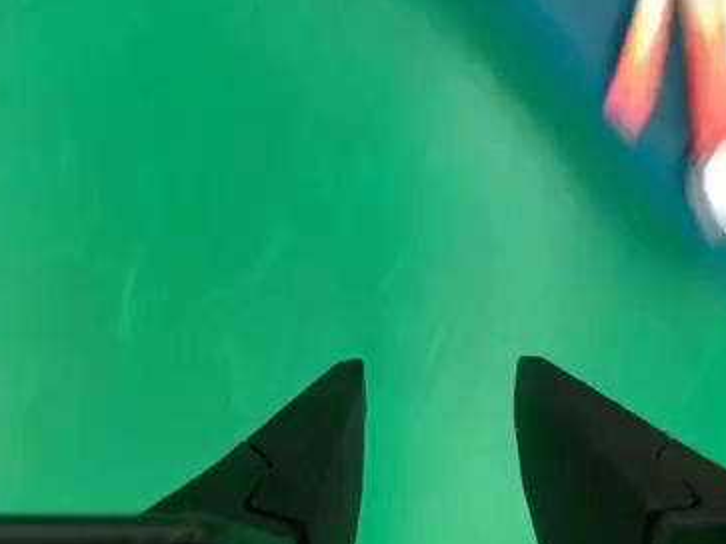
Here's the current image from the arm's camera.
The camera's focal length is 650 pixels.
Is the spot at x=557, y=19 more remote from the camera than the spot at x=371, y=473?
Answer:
No.
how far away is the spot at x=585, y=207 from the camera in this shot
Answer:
286 mm.
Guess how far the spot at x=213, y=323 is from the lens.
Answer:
298 mm.
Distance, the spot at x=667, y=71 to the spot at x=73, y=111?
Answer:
253 mm.
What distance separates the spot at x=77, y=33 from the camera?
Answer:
270 mm.
